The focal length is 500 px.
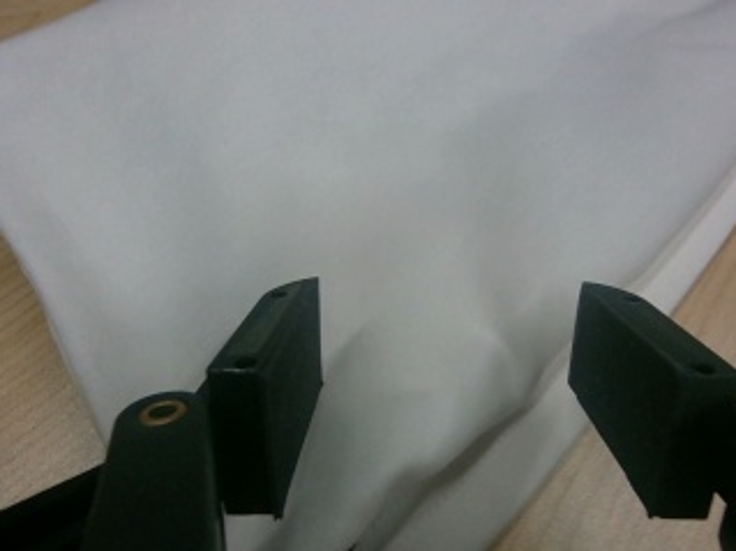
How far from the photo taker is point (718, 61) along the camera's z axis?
0.167m

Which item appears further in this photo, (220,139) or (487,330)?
(220,139)

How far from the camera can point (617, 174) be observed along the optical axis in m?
0.141

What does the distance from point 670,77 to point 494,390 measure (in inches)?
5.08

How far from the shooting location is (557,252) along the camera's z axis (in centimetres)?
11.9

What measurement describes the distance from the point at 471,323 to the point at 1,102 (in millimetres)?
119

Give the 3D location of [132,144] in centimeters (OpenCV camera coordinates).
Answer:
(-6.2, -3.5, 13.6)

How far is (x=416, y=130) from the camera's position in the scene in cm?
14.9

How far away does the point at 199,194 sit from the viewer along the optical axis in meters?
0.133

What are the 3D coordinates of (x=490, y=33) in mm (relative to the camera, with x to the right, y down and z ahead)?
(43, -85, 173)

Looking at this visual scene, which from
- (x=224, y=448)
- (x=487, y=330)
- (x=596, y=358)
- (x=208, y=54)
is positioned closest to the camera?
(x=224, y=448)

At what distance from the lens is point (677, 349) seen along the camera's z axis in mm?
70

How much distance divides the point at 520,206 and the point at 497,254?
1.9 cm

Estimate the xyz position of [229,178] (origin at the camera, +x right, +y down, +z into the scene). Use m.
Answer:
(-0.037, -0.026, 0.138)

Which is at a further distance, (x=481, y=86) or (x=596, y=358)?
(x=481, y=86)

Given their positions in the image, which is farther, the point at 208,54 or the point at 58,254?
the point at 208,54

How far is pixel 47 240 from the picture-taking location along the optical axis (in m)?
0.102

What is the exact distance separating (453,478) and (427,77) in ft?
0.394

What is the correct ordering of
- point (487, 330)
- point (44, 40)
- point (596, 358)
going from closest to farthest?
point (596, 358), point (487, 330), point (44, 40)

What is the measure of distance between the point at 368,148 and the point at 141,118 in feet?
0.205

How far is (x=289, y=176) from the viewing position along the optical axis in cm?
14.1

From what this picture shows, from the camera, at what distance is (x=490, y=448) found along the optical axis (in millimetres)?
113

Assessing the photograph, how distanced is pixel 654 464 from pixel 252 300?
76 mm
